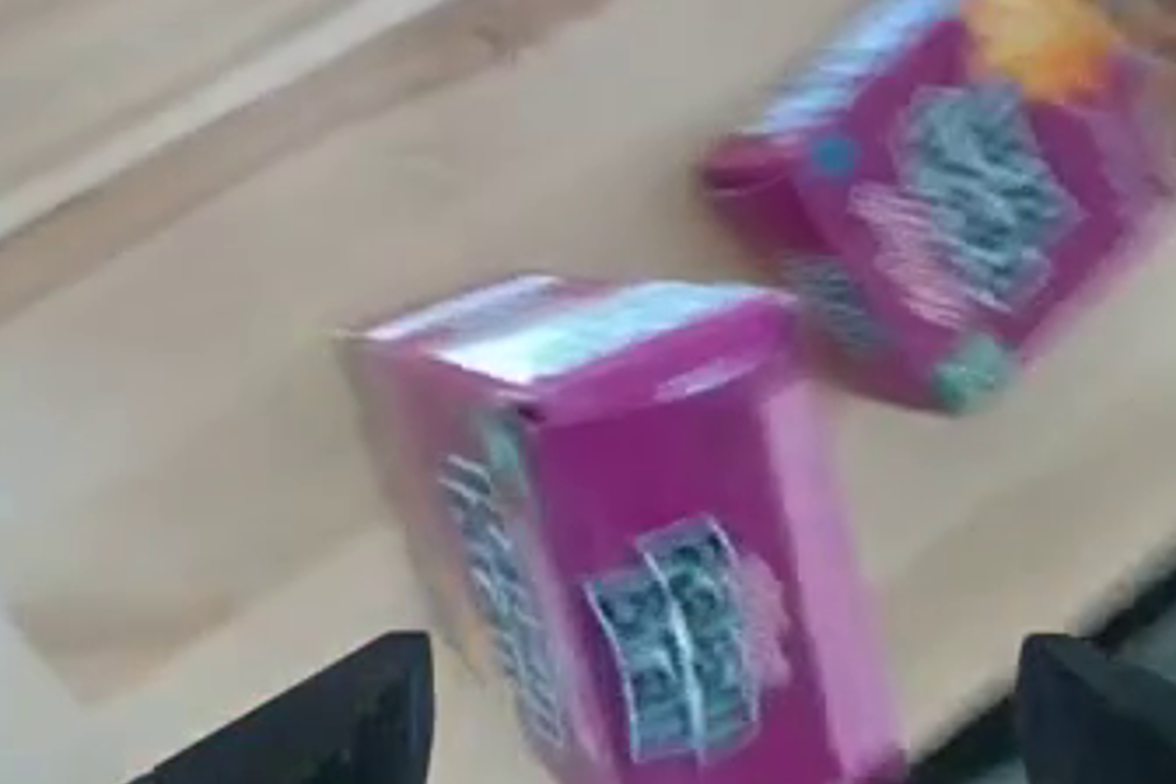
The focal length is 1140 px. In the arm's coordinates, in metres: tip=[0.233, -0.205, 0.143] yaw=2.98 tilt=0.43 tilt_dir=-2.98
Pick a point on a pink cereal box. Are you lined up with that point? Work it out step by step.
Pink cereal box: pixel (596, 425)
Spot straight below the gripper: (614, 598)
Gap right in the image ≈ -0.003 m
Gap up in the image ≈ 0.022 m
Image right, in the arm's axes = (cos(yaw), sin(yaw)) = (cos(2.98), sin(2.98)) = (-0.987, 0.161)
Image up, in the arm's axes = (-sin(yaw), cos(yaw)) = (-0.161, -0.987)
Move = gap right · image right + gap up · image up = -0.003 · (-0.987, 0.161) + 0.022 · (-0.161, -0.987) = (-0.001, -0.022) m
New position = tip + move = (0.233, -0.205) + (-0.001, -0.022) = (0.232, -0.227) m
Length of the move = √((-0.001)² + (-0.022)²) = 0.022 m
Lined up (within 0.02 m)? 0.022 ≥ 0.02, so no
